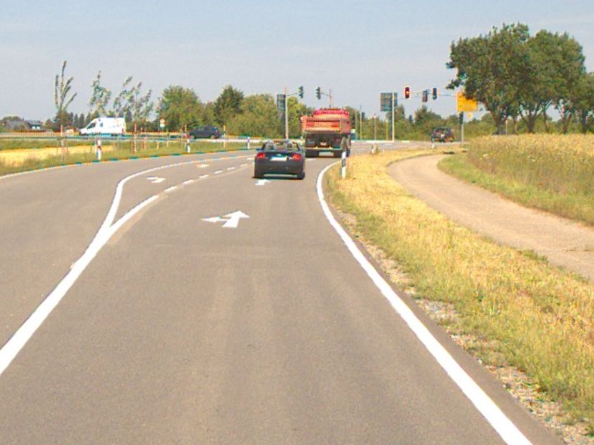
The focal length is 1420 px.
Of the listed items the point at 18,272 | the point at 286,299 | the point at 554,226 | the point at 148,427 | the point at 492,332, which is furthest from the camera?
the point at 554,226

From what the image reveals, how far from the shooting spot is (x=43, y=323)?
11.3 metres

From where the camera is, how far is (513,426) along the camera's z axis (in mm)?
7589

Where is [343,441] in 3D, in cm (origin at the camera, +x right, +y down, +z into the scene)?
(23, 103, 708)

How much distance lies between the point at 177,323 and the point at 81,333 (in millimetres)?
830

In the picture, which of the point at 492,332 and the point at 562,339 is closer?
the point at 562,339

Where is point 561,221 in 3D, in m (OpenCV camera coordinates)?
(5.15, -0.03, 27.96)

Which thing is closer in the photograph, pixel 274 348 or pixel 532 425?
pixel 532 425

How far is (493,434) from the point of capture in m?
7.35

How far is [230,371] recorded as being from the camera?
29.9ft

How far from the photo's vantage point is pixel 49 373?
8981mm

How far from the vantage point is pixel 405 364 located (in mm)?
9561

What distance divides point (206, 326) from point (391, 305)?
7.35 feet

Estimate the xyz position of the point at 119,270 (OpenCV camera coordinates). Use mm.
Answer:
(-1941, 503, 15506)

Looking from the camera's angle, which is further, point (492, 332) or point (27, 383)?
point (492, 332)

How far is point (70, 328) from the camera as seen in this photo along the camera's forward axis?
36.0 ft

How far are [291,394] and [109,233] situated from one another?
13.3 meters

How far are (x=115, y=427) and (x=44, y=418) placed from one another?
0.46 meters

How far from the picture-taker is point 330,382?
8793mm

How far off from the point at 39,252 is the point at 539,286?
667 cm

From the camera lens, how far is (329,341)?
1059 centimetres

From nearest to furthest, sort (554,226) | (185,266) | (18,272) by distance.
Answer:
1. (18,272)
2. (185,266)
3. (554,226)

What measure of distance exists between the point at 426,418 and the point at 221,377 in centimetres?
164
